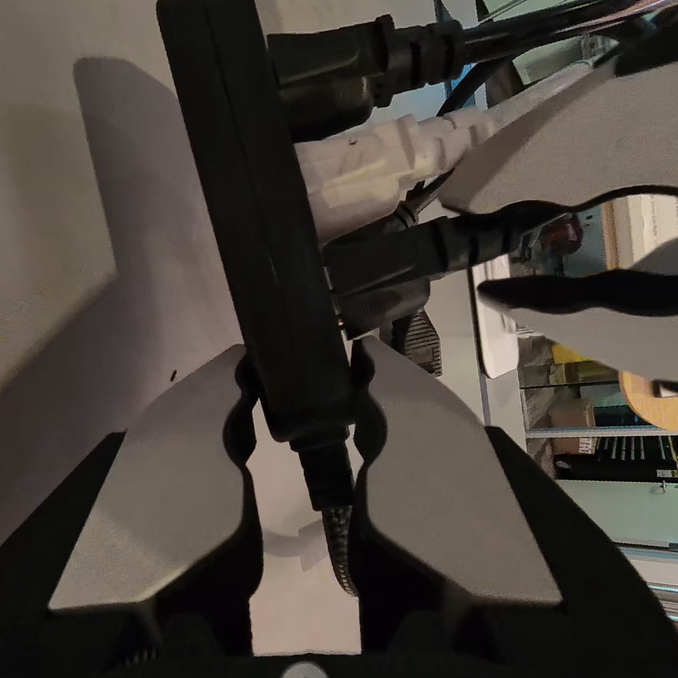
Q: What distance separates the black power strip located at (237, 151) from the camera?
1: 5 centimetres
2: 11 centimetres
3: 3 centimetres
A: 2
Q: What distance separates the white plug located at (362, 169) from the camera?
1: 21 centimetres
2: 13 centimetres
A: 2
Q: What distance separates point (28, 635) from the camera?
1: 10 centimetres
2: 17 centimetres
3: 5 centimetres
4: 3 centimetres
A: 3
Q: What distance separates the black plug located at (326, 74) from the camera?
1: 31 centimetres
2: 19 centimetres
3: 12 centimetres
A: 3
Q: What distance separates point (260, 336) from the camera?
1: 11 centimetres
2: 6 centimetres
A: 1
